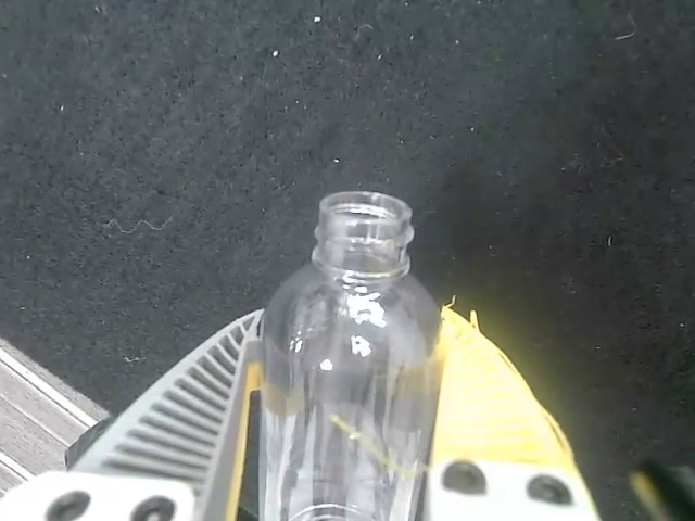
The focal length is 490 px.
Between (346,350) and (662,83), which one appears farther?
(662,83)

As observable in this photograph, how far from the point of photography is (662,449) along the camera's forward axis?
19.6cm

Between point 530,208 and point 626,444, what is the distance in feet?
0.351

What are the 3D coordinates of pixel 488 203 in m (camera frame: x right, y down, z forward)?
(0.053, -0.017, 0.170)

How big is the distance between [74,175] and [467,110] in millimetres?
139

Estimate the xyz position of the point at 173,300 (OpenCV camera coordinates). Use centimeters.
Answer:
(-6.2, 1.8, 19.1)

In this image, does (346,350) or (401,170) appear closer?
(346,350)

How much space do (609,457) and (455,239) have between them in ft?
0.371

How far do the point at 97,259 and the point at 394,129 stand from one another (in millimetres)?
121

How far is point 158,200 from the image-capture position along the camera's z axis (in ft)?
0.584

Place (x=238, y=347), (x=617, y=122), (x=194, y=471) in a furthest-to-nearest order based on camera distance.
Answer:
1. (x=617, y=122)
2. (x=238, y=347)
3. (x=194, y=471)

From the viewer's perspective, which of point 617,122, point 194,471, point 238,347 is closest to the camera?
point 194,471

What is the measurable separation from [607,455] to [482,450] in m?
0.150

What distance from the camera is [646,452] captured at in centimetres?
19.7

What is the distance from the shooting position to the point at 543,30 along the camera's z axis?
152 mm

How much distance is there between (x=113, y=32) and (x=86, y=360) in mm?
127

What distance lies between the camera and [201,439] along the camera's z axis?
8.8 centimetres

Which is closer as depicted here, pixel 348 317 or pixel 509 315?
pixel 348 317

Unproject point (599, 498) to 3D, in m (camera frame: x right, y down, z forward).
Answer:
(0.111, 0.102, 0.206)

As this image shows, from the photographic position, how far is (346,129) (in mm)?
165

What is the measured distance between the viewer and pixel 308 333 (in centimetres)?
10.9

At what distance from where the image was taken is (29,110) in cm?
17.1

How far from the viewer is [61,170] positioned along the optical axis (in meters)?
0.177
